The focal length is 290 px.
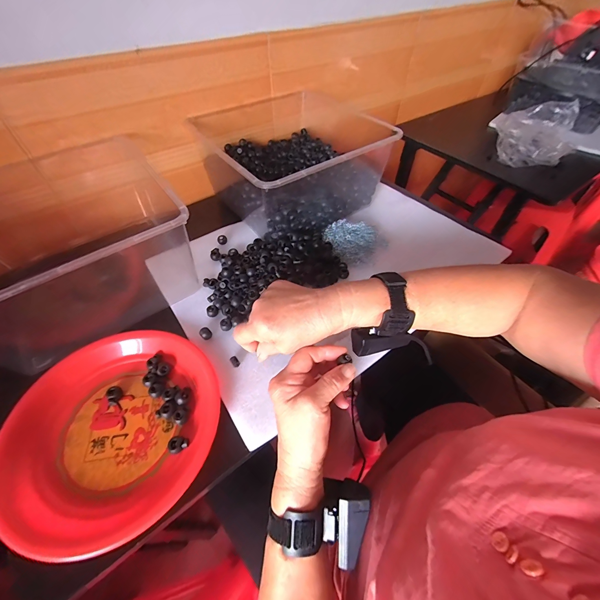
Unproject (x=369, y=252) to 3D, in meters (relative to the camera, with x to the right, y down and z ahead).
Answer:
(0.122, -0.084, 0.512)

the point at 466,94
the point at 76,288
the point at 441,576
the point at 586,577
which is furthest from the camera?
the point at 466,94

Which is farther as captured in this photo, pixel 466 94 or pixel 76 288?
pixel 466 94

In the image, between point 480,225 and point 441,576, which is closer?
point 441,576

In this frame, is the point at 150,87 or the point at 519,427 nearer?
the point at 519,427

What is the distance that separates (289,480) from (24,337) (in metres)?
0.399

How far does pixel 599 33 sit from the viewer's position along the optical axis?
71.7 cm

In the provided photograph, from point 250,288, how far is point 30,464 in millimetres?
311

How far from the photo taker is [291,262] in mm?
472

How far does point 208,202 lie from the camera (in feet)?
2.098

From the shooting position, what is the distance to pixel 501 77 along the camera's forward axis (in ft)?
3.326

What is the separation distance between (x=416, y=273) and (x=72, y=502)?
1.419ft

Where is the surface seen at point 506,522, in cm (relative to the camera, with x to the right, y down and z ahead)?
(15.6, 16.8, 21.9)

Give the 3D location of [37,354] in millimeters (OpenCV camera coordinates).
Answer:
(-357, 74, 394)

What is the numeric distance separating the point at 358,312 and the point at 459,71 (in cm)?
121.3

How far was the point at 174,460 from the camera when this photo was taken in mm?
315

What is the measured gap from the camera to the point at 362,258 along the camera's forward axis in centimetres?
50.3

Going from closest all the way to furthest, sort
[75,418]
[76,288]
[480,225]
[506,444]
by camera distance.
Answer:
[506,444]
[75,418]
[76,288]
[480,225]

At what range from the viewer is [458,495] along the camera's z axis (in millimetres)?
251

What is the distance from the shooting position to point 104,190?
0.530 metres

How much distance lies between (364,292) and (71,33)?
2.790m

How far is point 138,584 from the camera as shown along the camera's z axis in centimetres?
69.7

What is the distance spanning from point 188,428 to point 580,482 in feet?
1.153
